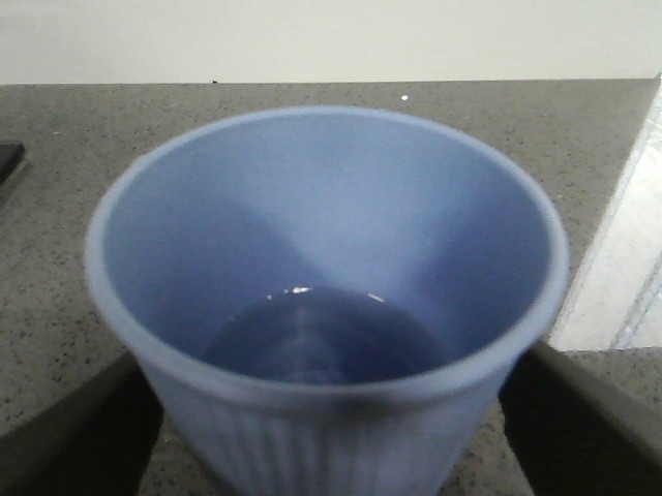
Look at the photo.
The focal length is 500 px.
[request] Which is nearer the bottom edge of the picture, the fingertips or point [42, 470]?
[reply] point [42, 470]
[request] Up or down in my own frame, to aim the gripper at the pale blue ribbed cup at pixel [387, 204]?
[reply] up
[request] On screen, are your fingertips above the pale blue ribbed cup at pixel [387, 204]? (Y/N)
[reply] N
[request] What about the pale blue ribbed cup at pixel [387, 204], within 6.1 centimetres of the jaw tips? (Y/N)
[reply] Y
